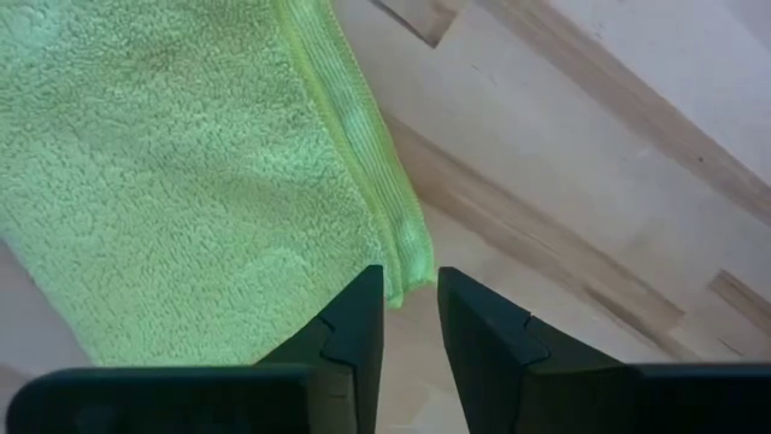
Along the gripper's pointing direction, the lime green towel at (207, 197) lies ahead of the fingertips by 6 centimeters.
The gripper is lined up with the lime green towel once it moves 8 centimeters left and 1 centimeter up.
